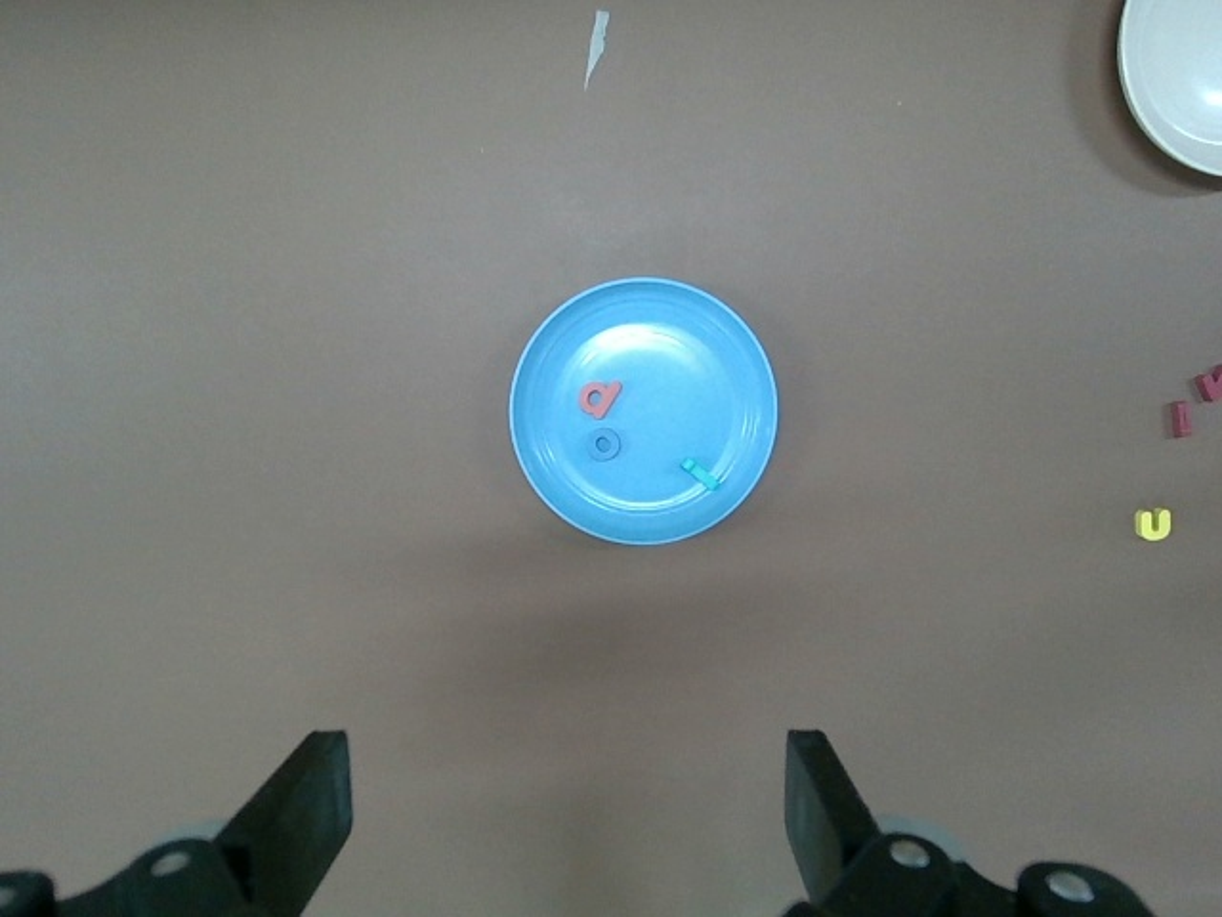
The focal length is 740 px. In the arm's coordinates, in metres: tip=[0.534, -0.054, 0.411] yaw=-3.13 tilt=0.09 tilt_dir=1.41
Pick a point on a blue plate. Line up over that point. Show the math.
Blue plate: pixel (642, 396)
Spot straight below the gripper: (612, 454)
Error right in the picture ≈ 0.024 m
Error up in the picture ≈ 0.044 m
Picture right, in the arm's axes = (cos(yaw), sin(yaw)) = (cos(-3.13), sin(-3.13)) = (-1.000, -0.012)
Picture up, in the arm's axes = (-sin(yaw), cos(yaw)) = (0.012, -1.000)
Move = error right · picture right + error up · picture up = 0.024 · (-1.000, -0.012) + 0.044 · (0.012, -1.000) = (-0.023, -0.044) m
New position = tip + move = (0.534, -0.054) + (-0.023, -0.044) = (0.511, -0.098) m
Length of the move = √((-0.023)² + (-0.044)²) = 0.050 m
Lined up before the move (within 0.02 m)? 0.050 ≥ 0.02, so no
